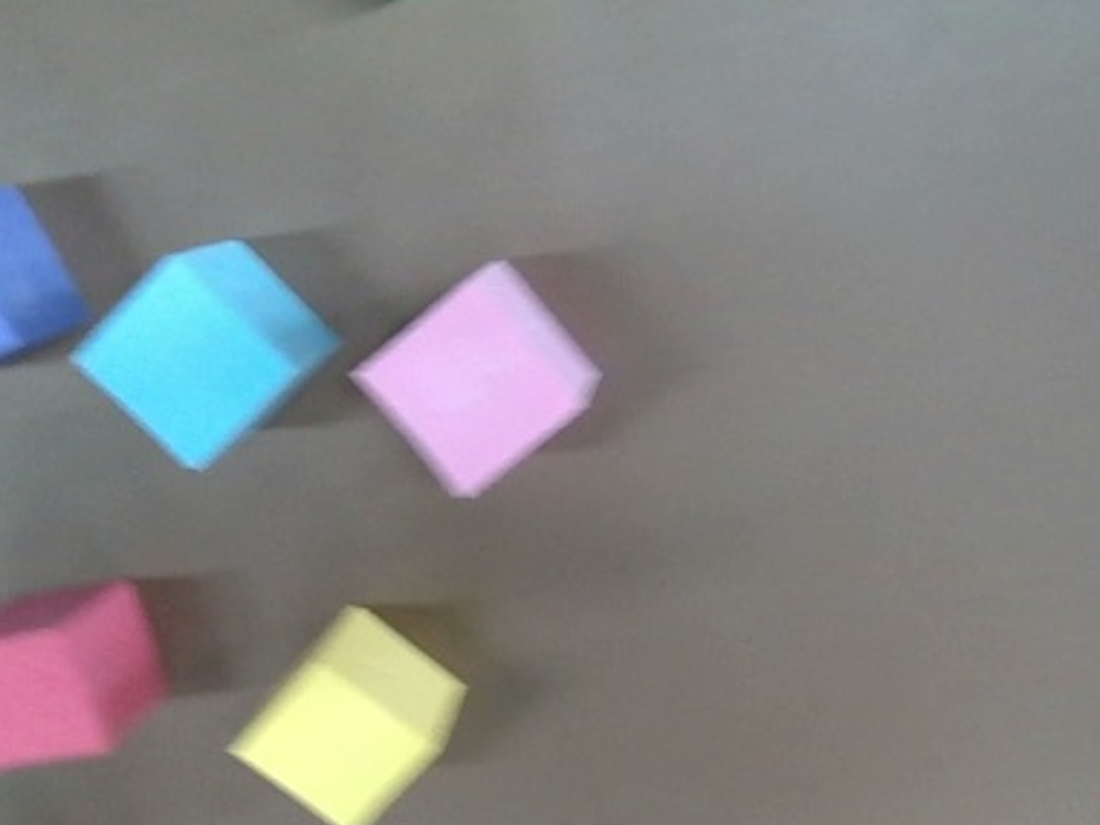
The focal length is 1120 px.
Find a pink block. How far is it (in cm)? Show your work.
Pixel: (481, 380)
Edge pixels: (410, 438), (555, 319)
Span in the image = √((555 − 410)² + (438 − 319)²) = 188 px
Real span ≈ 7.4 cm
Distance = focal length × real span / span in the image = 1120 × 7.4 / 188 = 44.1 cm
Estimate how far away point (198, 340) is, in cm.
42.0
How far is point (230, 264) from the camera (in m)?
0.441
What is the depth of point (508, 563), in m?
0.515
